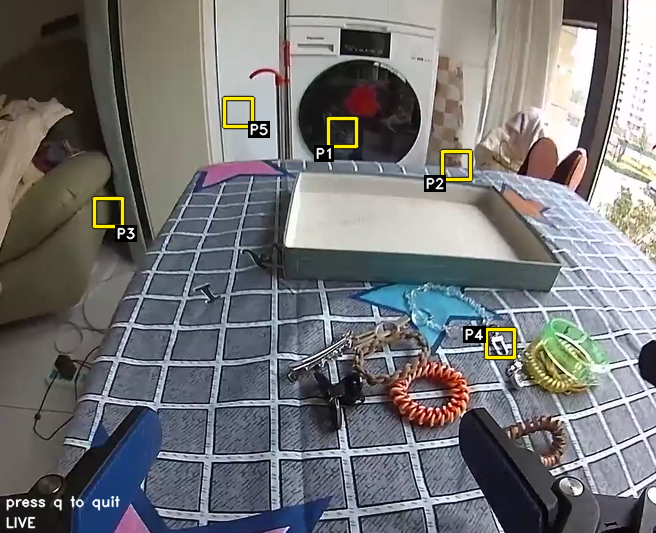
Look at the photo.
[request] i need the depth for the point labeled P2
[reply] 154.6 cm
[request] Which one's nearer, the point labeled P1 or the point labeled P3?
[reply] The point labeled P3
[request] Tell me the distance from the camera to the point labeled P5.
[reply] 129.6 cm
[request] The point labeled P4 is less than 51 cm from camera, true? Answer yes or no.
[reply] Yes
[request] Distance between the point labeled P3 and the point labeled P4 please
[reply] 128.6 cm
